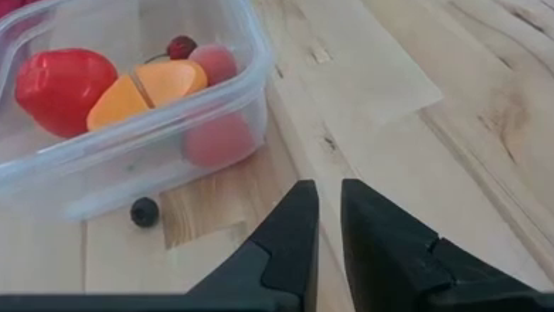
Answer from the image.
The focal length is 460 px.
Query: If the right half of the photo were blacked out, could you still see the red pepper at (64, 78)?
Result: Yes
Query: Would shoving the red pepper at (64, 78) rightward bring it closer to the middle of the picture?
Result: Yes
